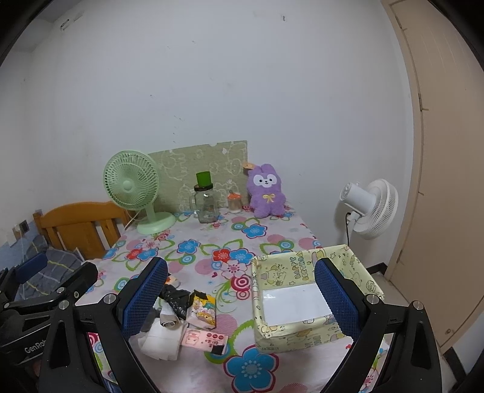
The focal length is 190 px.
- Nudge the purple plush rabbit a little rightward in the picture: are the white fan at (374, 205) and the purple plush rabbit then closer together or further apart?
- Closer together
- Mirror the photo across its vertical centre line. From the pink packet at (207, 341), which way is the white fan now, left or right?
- Left
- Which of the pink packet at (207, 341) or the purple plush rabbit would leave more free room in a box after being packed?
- The pink packet
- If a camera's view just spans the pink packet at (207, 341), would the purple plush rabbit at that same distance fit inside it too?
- No
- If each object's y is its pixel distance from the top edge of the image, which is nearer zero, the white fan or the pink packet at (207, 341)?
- The white fan
